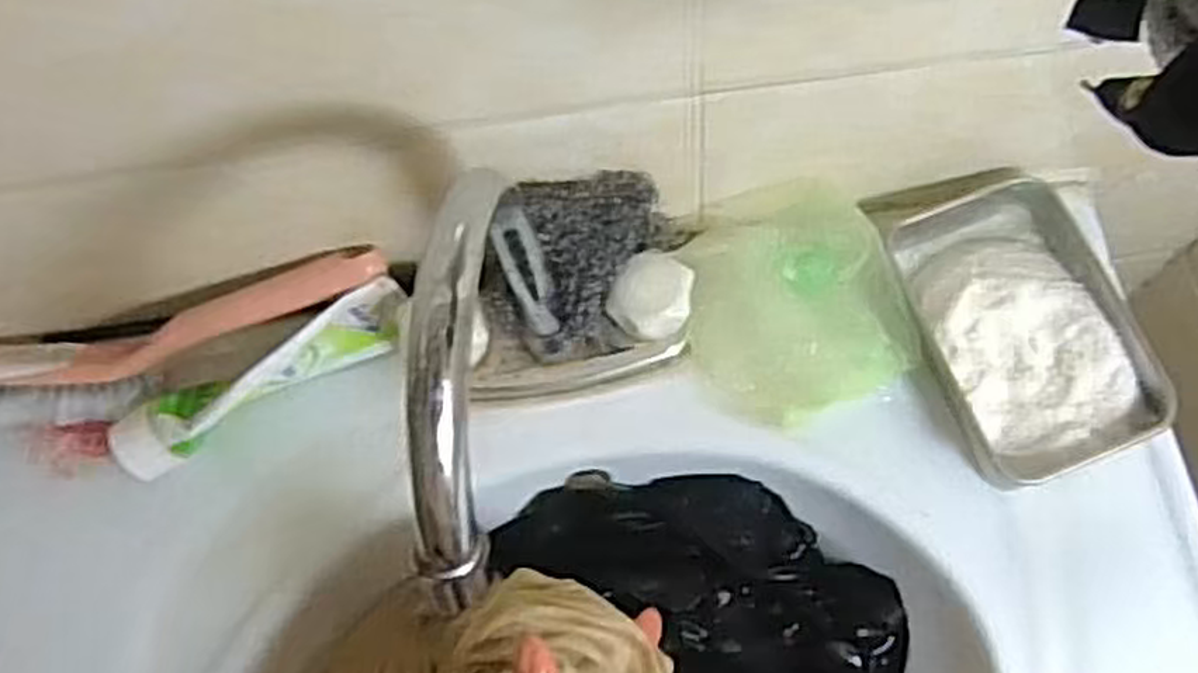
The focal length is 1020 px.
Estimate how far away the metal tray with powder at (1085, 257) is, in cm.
52.8
